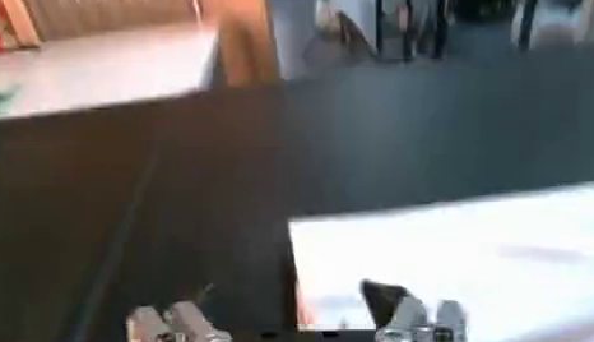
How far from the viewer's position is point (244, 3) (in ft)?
3.550

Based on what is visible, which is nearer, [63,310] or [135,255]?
[63,310]

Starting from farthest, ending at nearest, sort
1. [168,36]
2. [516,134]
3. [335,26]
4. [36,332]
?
1. [335,26]
2. [168,36]
3. [516,134]
4. [36,332]

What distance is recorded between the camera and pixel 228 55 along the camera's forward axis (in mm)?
1229

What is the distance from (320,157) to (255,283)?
186 mm

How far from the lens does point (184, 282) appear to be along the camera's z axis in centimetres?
31.8

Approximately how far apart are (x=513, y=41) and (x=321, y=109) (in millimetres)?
2980

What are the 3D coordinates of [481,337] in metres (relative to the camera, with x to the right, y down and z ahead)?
(0.109, 0.099, 0.252)

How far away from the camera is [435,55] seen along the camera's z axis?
2.405 m

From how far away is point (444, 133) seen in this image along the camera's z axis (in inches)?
18.64

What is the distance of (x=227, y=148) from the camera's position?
0.496 meters

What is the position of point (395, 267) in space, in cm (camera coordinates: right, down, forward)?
(7.1, 7.0, 30.6)

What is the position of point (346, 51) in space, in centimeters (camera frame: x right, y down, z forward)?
(38.7, -95.3, 345.7)

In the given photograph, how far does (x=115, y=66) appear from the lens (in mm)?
842

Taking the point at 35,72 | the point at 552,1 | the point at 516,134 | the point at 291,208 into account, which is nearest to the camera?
the point at 291,208

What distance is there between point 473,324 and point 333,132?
0.945ft

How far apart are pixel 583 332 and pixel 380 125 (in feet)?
0.988

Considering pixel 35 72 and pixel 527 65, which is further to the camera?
pixel 35 72

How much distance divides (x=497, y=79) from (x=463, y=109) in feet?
0.330

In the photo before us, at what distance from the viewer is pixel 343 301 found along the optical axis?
0.931ft

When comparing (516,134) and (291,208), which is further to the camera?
(516,134)

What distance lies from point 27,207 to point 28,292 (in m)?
0.145

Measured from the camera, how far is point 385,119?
0.518m
